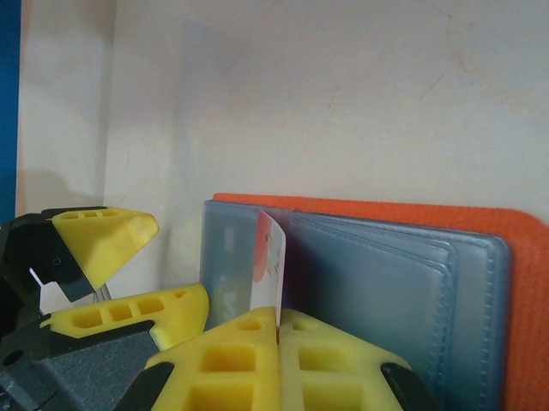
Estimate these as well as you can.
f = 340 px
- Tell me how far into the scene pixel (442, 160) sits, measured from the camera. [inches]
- Approximately 3.0 inches
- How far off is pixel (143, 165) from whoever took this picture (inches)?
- Approximately 13.2 inches
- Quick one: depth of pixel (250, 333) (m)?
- Approximately 0.076 metres
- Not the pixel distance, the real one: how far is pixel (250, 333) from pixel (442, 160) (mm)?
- Approximately 59 millimetres
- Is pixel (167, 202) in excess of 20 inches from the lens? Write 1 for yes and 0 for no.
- 0
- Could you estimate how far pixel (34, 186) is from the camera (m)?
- Approximately 0.563 metres
